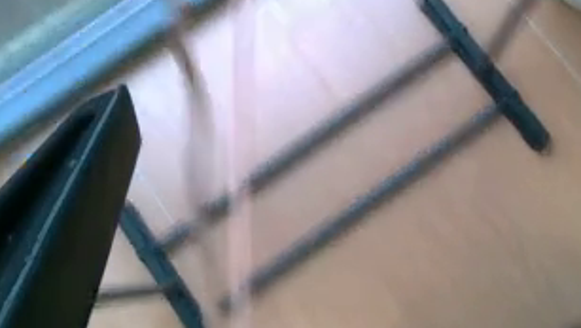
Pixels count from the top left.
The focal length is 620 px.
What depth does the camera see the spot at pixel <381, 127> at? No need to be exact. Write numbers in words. one hundred twenty-one centimetres
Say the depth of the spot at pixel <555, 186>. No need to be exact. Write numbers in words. one hundred fifteen centimetres
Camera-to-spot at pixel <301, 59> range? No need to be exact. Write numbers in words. one hundred twenty-five centimetres
